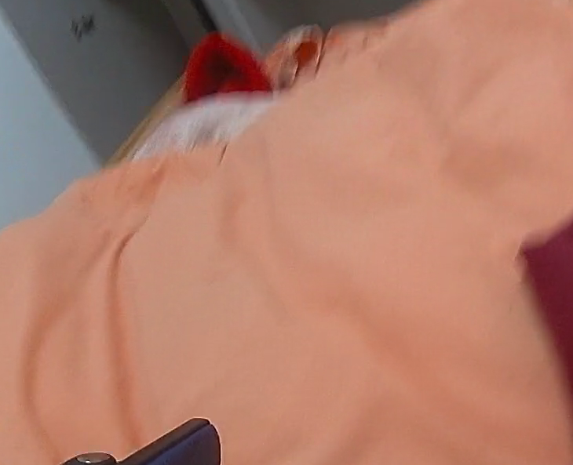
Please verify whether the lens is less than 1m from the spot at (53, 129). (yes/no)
No
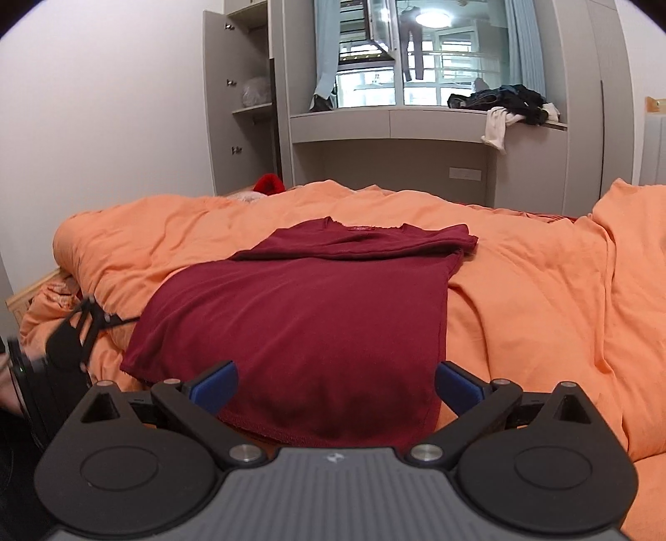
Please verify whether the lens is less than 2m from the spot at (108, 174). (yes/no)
Yes
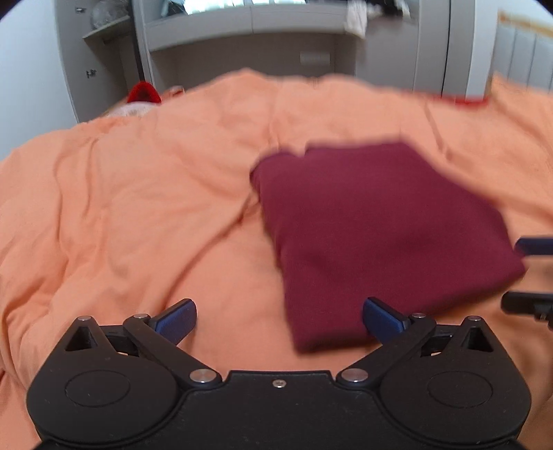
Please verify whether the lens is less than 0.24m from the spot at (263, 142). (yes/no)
No
